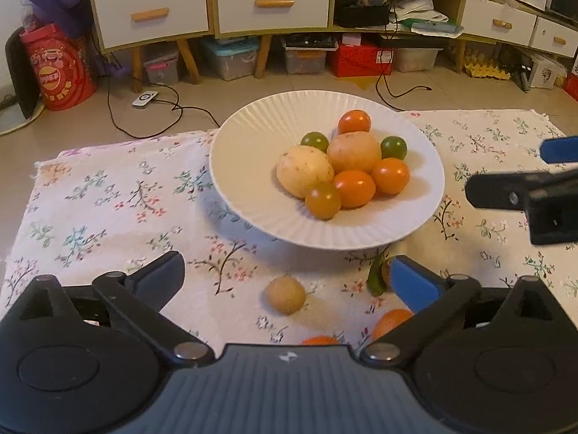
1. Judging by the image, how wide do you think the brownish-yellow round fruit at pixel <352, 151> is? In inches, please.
2.0
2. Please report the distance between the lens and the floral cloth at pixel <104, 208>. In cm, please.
27.8
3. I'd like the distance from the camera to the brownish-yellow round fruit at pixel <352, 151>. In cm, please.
28.4
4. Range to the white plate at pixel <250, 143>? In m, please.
0.311
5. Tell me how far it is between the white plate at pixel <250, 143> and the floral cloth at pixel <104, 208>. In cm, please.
15.7
